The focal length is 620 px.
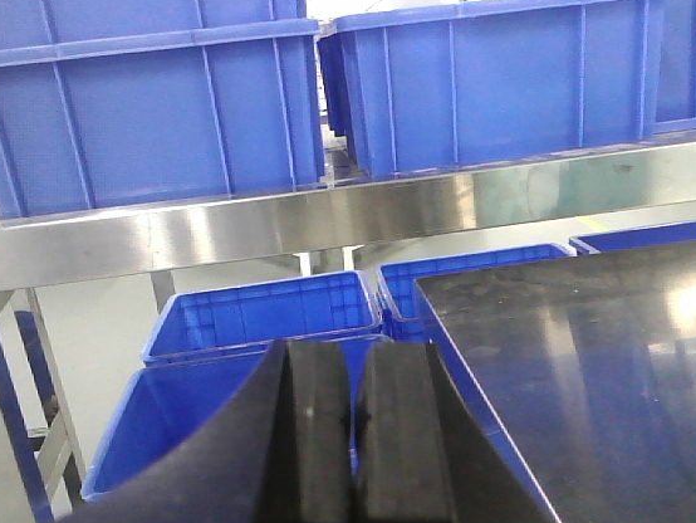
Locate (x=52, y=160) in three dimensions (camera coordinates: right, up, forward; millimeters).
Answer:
(-283, 97, 587)

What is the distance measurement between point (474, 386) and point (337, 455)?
355mm

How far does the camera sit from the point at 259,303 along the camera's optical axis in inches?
53.18

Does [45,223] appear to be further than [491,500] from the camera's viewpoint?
Yes

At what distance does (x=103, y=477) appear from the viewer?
0.77 m

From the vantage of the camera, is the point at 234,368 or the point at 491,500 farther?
the point at 234,368

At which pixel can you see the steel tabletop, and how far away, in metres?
(599, 374), 0.428 metres

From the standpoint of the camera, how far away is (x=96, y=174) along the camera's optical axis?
1.957 ft

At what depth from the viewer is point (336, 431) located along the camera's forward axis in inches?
3.82

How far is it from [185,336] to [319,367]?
4.087 feet

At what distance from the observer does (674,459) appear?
0.34 m

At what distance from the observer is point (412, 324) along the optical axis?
1131 millimetres

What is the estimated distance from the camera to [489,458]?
87 millimetres

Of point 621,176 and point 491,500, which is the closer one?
point 491,500

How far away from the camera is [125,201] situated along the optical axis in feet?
2.00

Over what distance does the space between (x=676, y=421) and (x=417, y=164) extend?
35.9 centimetres

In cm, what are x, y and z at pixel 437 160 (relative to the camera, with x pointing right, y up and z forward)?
(9.4, 10.6, 64.9)
